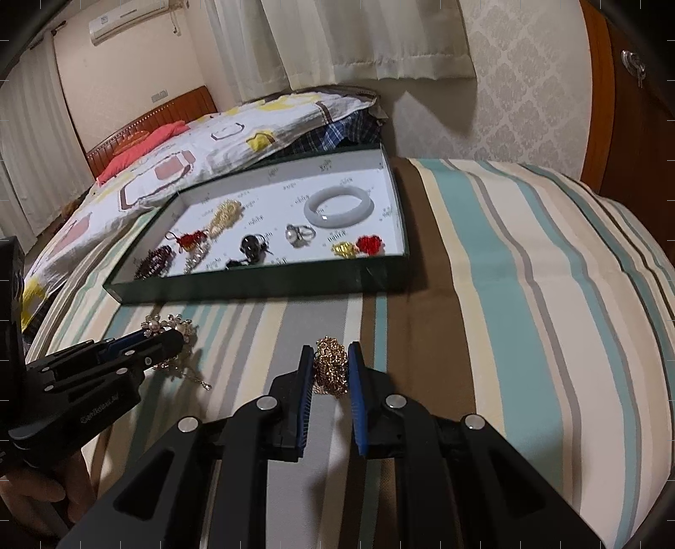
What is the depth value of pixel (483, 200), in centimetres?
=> 23.0 centimeters
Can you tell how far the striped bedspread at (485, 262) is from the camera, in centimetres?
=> 17.6 centimeters
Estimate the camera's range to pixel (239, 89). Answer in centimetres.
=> 115.3 centimeters
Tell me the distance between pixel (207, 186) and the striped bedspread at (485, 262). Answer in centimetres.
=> 38.2 centimeters
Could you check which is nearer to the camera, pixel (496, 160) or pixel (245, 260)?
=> pixel (245, 260)
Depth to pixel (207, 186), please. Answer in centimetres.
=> 34.9 centimeters
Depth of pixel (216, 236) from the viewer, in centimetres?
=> 28.3 centimeters
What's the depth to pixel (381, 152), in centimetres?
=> 29.1 centimeters
